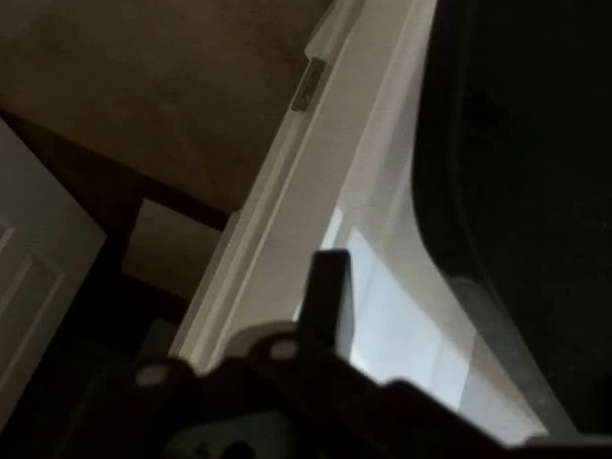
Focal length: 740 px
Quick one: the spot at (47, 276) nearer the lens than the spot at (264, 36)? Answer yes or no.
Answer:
no
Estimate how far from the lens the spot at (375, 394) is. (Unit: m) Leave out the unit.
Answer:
0.10
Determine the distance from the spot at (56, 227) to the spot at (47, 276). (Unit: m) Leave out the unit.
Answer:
0.13
